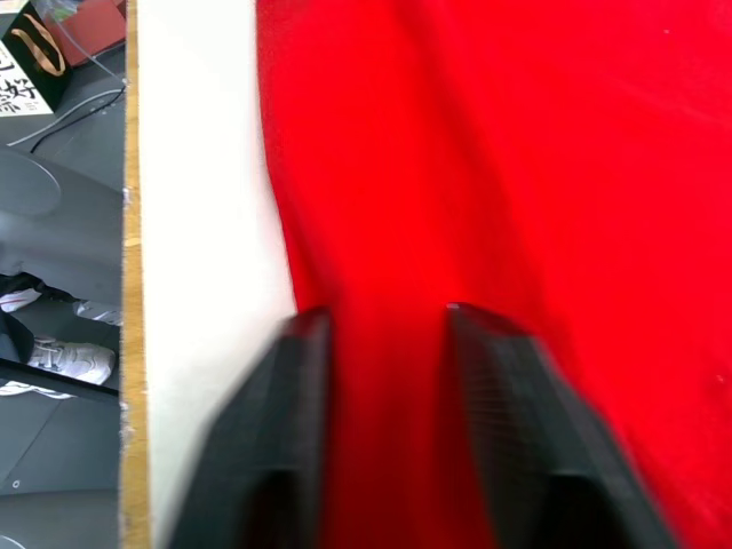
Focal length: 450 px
Pixel <140, 23> sits deeper in the scene than pixel <460, 391>, by 9 cm.
From the lens, pixel <658, 127> is about 13 cm away.
The depth at pixel <426, 106> is 14 cm.
